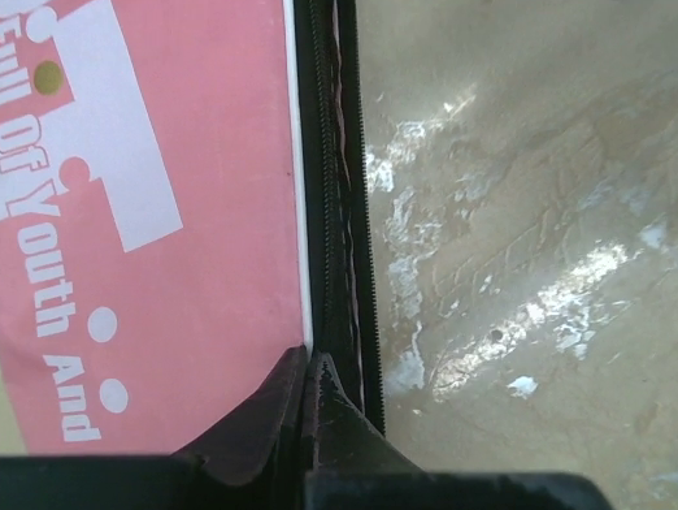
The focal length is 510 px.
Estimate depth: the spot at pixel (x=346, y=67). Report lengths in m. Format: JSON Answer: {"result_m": 0.200}
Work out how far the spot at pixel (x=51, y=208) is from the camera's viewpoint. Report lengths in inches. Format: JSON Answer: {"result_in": 6.7}
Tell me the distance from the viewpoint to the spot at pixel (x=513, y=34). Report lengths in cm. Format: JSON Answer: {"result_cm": 20.2}
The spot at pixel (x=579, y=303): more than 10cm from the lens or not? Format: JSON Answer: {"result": true}
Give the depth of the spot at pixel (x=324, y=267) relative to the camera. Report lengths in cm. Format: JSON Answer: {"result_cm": 14.6}
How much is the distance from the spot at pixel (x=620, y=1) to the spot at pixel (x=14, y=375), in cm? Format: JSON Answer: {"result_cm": 26.6}
